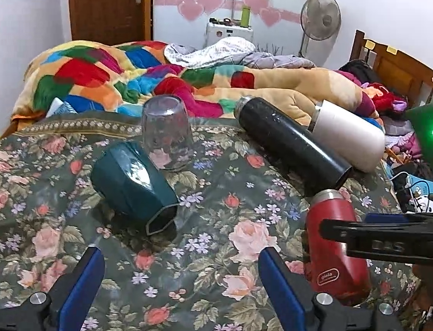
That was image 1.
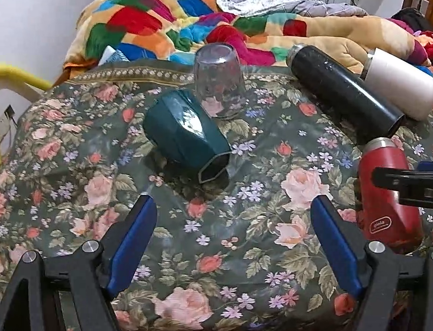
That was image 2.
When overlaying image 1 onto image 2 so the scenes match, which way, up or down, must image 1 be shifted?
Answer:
Up.
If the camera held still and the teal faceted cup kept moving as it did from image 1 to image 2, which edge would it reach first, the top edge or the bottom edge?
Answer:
The top edge.
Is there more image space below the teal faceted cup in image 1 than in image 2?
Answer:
No.
